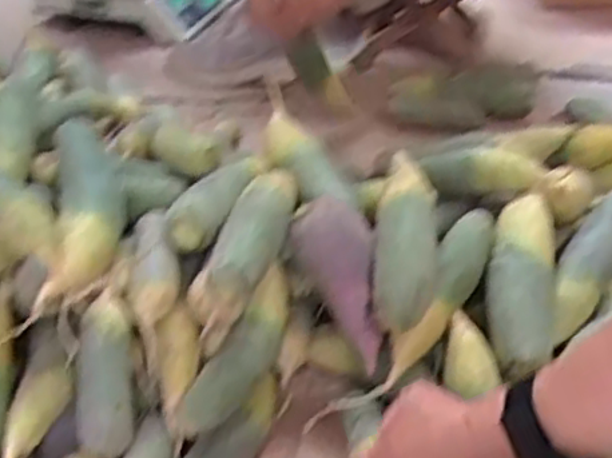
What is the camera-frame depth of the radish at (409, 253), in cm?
82.2
